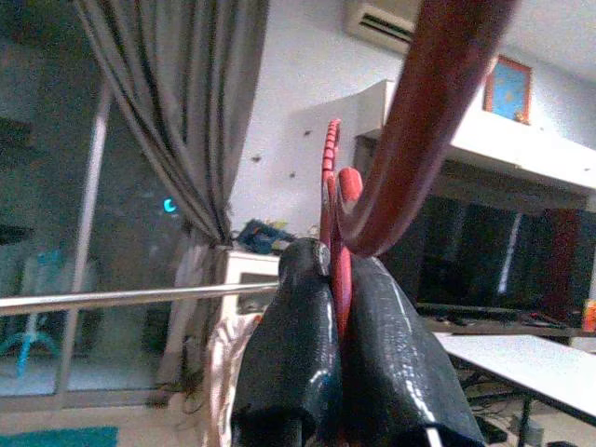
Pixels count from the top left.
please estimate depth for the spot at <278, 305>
Looking through the camera, the spot at <278, 305> is about 68 mm away.

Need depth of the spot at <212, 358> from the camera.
Relative to the camera, the spot at <212, 358> sits at a depth of 877 mm.

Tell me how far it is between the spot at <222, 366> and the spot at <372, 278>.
Measured in 3D, the distance from the spot at <222, 366> to the spot at <372, 278> is 882 mm.

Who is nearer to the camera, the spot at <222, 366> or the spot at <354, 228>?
Between the spot at <222, 366> and the spot at <354, 228>, the one more in the foreground is the spot at <354, 228>.

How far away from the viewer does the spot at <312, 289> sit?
The range from the camera to the spot at <312, 289> is 69 mm.

